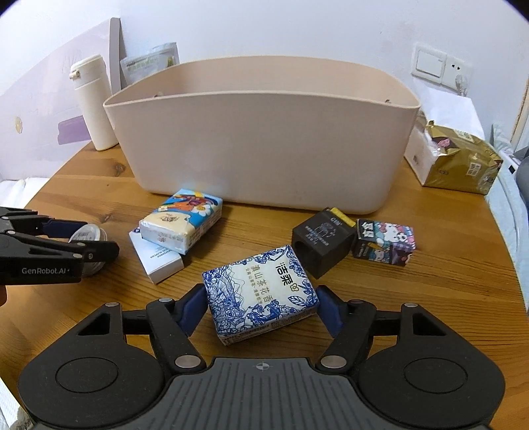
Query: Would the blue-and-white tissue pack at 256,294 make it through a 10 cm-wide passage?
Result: Yes.
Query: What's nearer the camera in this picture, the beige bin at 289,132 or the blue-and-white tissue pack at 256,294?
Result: The blue-and-white tissue pack.
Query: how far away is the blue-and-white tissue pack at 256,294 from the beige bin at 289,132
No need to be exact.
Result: Roughly 11 cm.
